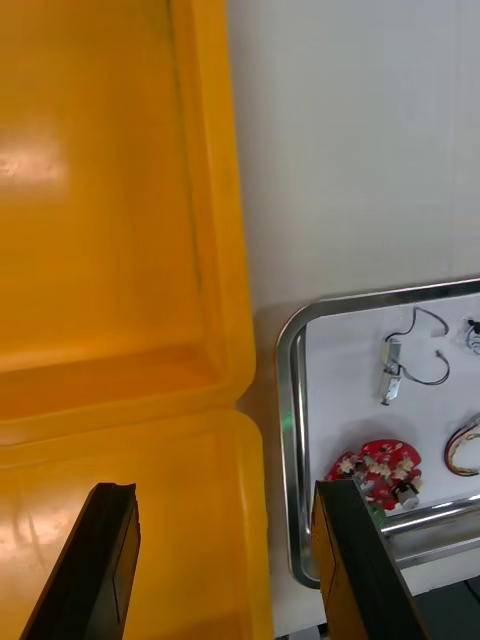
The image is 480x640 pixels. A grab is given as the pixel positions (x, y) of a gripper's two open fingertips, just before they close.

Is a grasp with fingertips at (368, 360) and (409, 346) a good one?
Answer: Yes

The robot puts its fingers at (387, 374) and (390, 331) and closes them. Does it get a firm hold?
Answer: No

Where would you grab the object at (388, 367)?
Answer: [[368, 356], [408, 347]]

